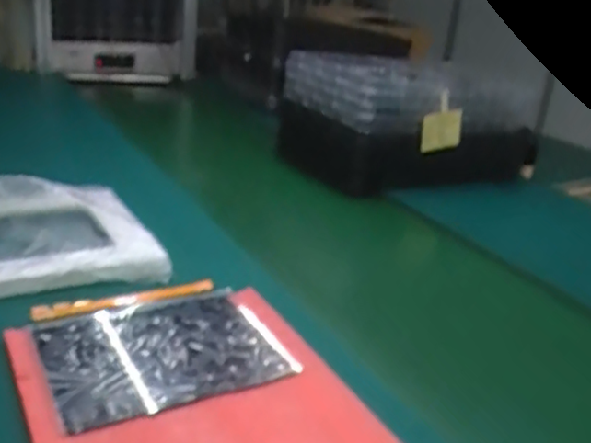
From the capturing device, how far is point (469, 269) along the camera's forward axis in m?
1.493

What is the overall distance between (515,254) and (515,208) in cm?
10.8

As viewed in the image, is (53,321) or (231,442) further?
(53,321)

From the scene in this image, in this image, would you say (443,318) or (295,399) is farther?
(443,318)

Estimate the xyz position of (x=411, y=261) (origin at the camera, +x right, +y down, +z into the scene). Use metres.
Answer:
(0.279, 0.096, 1.513)

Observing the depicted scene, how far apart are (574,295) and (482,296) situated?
200mm

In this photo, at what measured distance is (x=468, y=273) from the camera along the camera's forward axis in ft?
4.901

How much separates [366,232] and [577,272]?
484 mm

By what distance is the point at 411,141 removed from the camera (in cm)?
142.5

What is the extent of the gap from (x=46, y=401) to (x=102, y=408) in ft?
0.196

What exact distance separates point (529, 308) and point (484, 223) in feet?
0.725

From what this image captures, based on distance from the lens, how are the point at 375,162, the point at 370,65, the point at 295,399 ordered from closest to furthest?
1. the point at 295,399
2. the point at 375,162
3. the point at 370,65

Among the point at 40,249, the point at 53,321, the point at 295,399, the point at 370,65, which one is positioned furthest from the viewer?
the point at 370,65

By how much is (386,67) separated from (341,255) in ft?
1.815

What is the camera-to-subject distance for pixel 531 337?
4.799 feet

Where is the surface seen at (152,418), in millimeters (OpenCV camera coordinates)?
(-130, 179, 573)

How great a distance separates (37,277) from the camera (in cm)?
85.5

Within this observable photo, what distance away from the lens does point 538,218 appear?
1454mm

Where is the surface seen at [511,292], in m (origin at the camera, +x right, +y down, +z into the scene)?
(0.505, 0.167, 1.479)

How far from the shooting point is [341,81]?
1415 mm

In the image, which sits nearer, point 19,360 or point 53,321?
point 19,360

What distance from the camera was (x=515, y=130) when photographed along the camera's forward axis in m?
1.542

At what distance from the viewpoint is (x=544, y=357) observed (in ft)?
4.757
